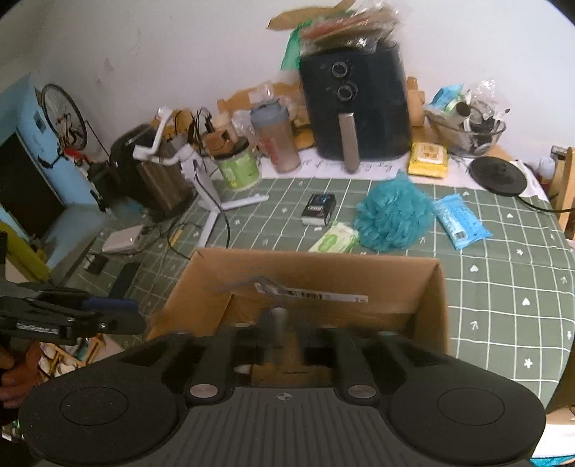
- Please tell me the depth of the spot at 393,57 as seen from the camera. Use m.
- The spot at 393,57 sits about 0.437 metres away.
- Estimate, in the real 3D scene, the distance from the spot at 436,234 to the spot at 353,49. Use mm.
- About 402 millimetres.
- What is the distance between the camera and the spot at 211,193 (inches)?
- Looks like 23.4 inches.
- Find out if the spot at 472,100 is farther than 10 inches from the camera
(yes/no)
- Yes.
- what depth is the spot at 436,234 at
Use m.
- I'd say 0.428 metres.
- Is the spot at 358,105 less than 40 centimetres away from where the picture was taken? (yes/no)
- No.
